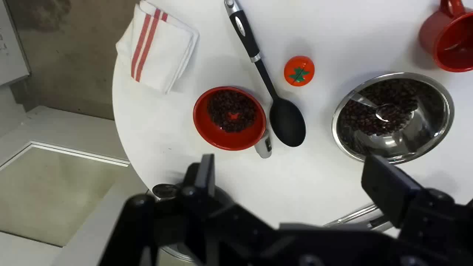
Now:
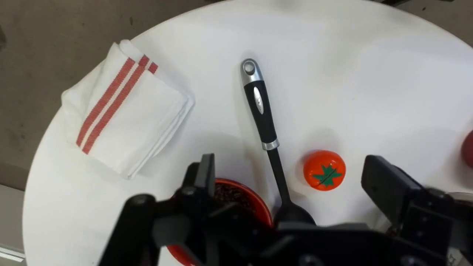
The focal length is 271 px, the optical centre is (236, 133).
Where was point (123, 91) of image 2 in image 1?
[149, 36]
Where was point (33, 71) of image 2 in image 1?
[94, 23]
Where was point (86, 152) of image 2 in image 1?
[138, 81]
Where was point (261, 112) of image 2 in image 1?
[244, 35]
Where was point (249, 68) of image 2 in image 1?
[231, 2]
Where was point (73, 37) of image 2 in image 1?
out of view
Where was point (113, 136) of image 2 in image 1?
[151, 68]
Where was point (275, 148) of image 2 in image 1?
[260, 60]
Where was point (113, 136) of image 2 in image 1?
[151, 69]
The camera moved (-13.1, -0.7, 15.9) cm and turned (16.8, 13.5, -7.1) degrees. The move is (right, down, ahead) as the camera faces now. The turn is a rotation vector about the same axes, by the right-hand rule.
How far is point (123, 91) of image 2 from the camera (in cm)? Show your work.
Same point in image 1: (149, 36)
Lens distortion: small
Corrected for the turn = (149, 36) rotated by (-16.8, -13.5, 7.1) degrees = (89, 100)
Parallax in x = 89 - 123 = -34 px
Pixels from centre = 89 - 236 = -147 px
Depth = (focal length · move right - pixels from centre · move ahead) / parallax = (271 · (-13.1) - (-147) · 15.9) / (-34) = (-3550.1 - (-2337.3)) / (-34) = -1212.8 / (-34) = 35.7 cm
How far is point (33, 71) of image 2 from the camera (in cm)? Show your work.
Same point in image 1: (94, 23)
Lens distortion: small
Corrected for the turn = (94, 23) rotated by (-16.8, -13.5, 7.1) degrees = (29, 77)
Parallax in y = 77 - 71 = 6 px, too small to triangulate
Depth by eye ≈ 119.1 cm
